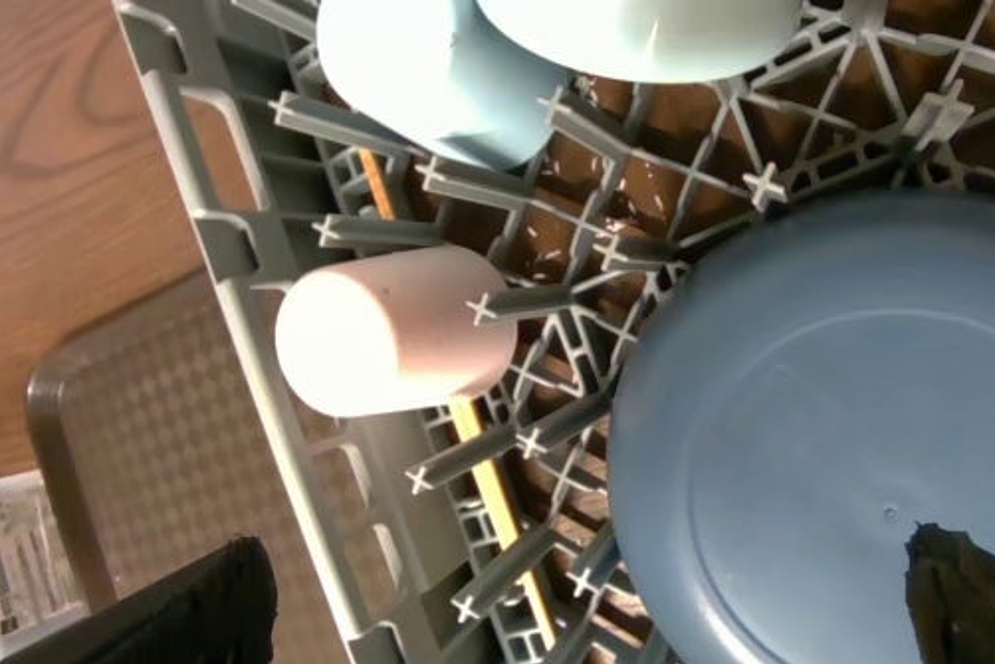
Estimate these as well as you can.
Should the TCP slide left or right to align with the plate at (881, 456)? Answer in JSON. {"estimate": "right"}
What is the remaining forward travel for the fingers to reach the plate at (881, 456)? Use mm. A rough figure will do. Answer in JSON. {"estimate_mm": 82}
